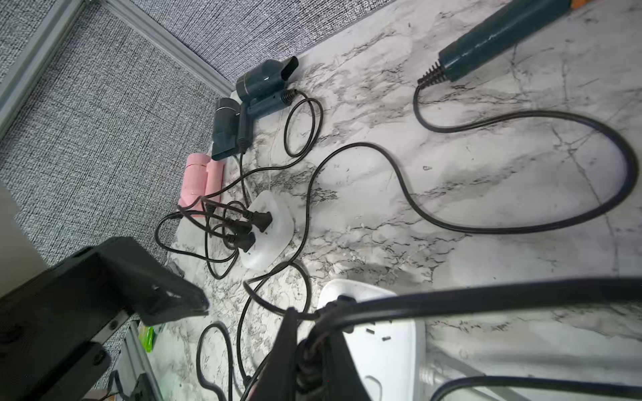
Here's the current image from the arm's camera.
depth check: point (176, 353) vs point (543, 221), which is farther
Point (176, 353).
Give the range difference of point (206, 147) relative to point (324, 139).
42.1 centimeters.
Point (514, 148) — depth?
19.6 centimeters.
Report the point-to-point distance between point (206, 147) and point (356, 113).
62.6 centimeters.
Of point (356, 113) and point (456, 58), which sits deeper in the scene?
Point (356, 113).
